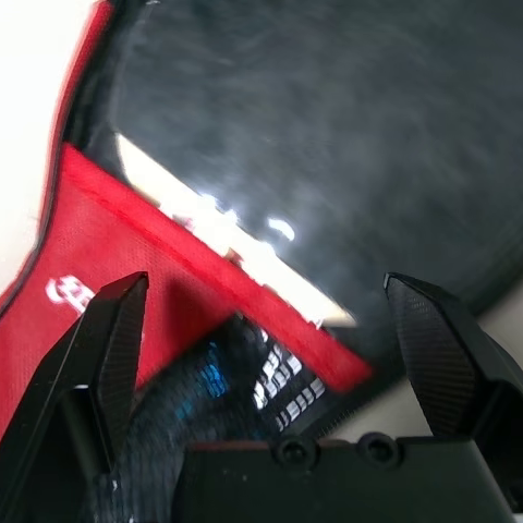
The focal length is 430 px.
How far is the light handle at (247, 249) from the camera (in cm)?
16.6
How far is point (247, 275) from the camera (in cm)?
15.6
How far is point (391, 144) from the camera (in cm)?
14.8
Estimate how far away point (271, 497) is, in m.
0.058
